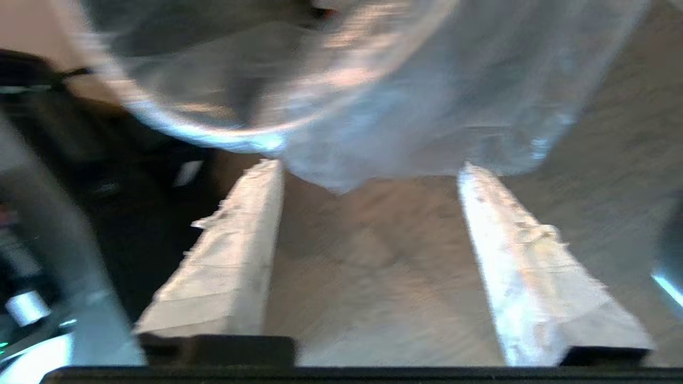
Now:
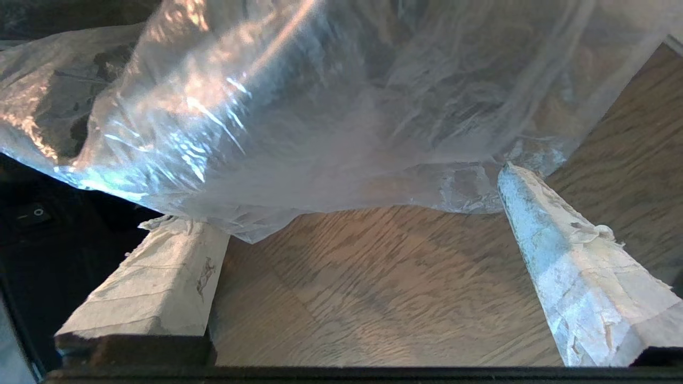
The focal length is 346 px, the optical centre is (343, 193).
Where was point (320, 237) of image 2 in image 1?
[350, 199]
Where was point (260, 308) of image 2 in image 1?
[296, 271]
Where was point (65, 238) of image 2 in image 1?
[134, 208]
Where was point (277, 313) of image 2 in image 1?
[313, 273]
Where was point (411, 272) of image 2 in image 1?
[436, 224]
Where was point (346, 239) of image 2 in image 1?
[374, 200]
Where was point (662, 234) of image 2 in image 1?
[663, 169]
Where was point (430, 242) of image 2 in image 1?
[452, 195]
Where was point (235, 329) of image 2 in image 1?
[273, 292]
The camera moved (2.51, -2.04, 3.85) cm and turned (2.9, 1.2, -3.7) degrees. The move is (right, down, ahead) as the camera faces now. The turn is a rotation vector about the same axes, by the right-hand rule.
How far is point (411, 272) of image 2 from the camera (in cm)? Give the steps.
Same point in image 1: (436, 224)
Lens distortion: small
With the camera's turn undone = (436, 224) rotated by (-2.9, -1.2, 3.7) degrees = (426, 247)
Shift in y = 247 − 272 = -25 px
Pixels from centre = 247 − 193 = 54 px
Depth = (focal length × move down − pixels from centre × move ahead) / shift = (346 × (-2.04) − 54 × 3.85) / (-25) = (-705.84 − 207.9) / (-25) = -913.74 / (-25) = 36.5 cm
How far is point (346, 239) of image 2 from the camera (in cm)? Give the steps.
Same point in image 1: (374, 200)
Lens distortion: small
With the camera's turn undone = (374, 200) rotated by (-2.9, -1.2, 3.7) degrees = (366, 219)
Shift in x = 366 − 346 = 20 px
Pixels from centre = 366 − 343 = 23 px
Depth = (focal length × move right − pixels from centre × move ahead) / shift = (346 × 2.51 − 23 × 3.85) / 20 = (868.46 − 88.55) / 20 = 779.91 / 20 = 39.0 cm
